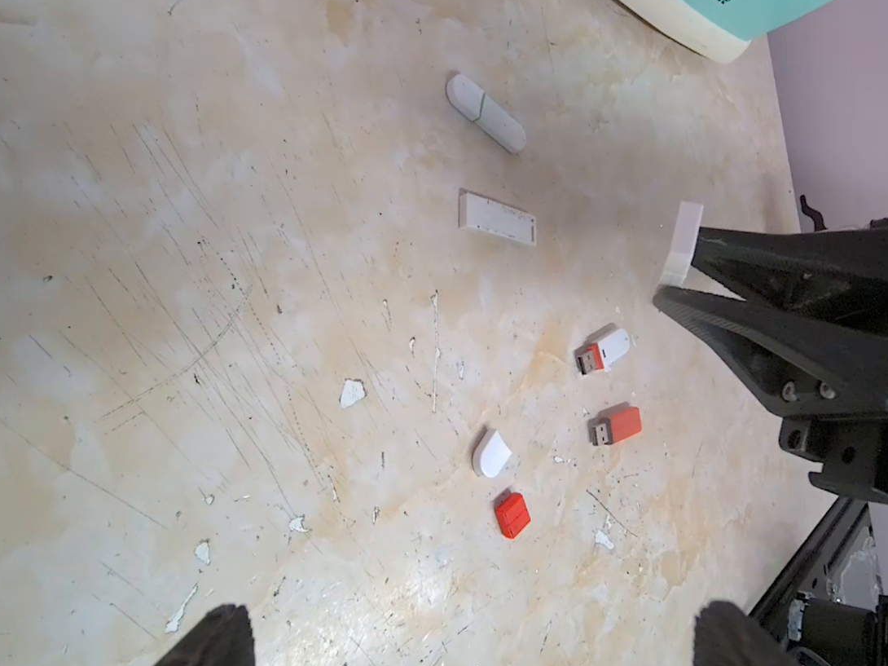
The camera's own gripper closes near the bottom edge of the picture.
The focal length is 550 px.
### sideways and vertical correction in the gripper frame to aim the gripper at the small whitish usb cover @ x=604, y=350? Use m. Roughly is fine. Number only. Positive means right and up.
+0.09, -0.09

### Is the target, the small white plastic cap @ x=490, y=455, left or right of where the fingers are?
right

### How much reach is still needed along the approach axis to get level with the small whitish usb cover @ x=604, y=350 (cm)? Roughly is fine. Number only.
26

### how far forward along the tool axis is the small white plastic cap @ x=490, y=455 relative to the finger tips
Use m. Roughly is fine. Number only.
0.17

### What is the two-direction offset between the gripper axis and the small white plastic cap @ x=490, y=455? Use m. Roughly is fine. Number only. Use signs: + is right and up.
+0.01, -0.10

